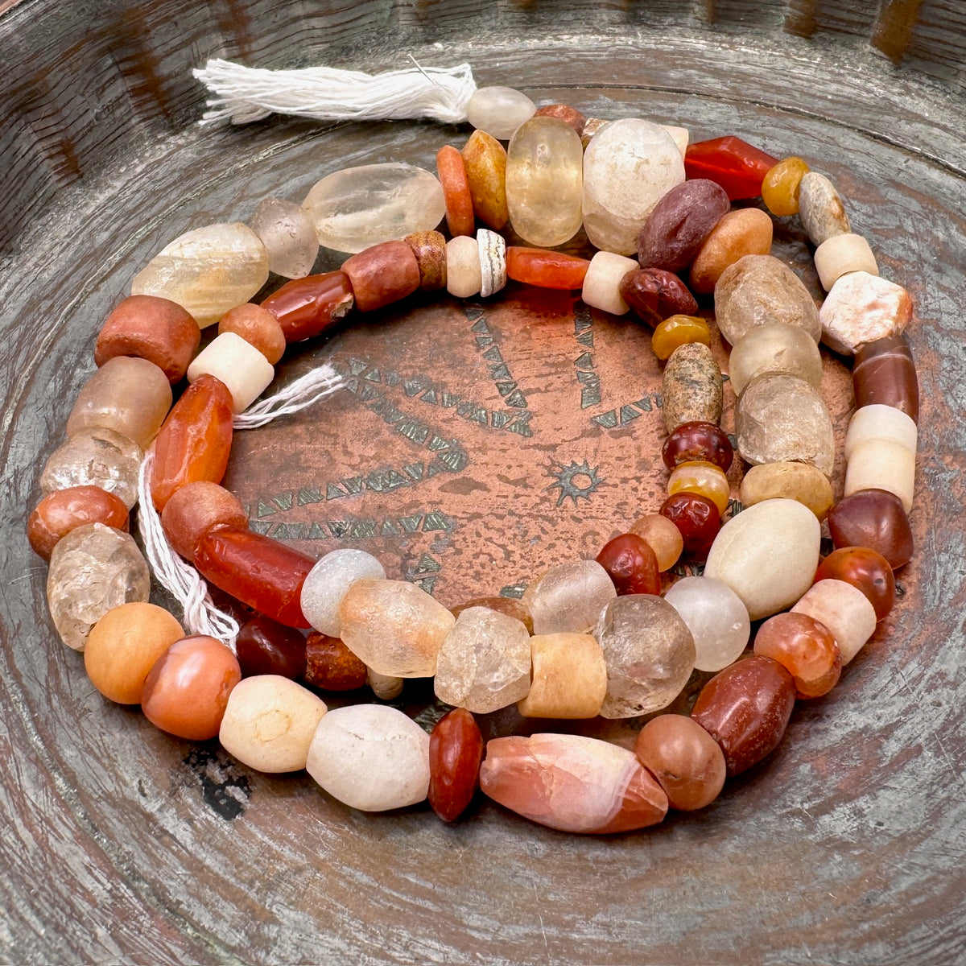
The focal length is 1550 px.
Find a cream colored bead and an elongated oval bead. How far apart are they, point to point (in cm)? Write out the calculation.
Cream colored bead: pixel (233, 368), depth: about 22.2 cm
Elongated oval bead: pixel (545, 182), depth: about 23.4 cm
Difference in the image plane: about 5.4 cm
Depth difference = 23.4 - 22.2 = 1.2 cm
Straight-line distance = sqrt(difference in the image plane^2 + depth difference^2) = sqrt(5.4^2 + 1.2^2) = 5.5 cm
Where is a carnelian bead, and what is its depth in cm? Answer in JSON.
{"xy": [193, 439], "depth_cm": 21.2}
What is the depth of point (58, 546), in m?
0.200
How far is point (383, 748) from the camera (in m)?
0.183
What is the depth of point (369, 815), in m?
0.185
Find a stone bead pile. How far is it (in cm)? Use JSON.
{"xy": [569, 602], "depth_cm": 19.4}
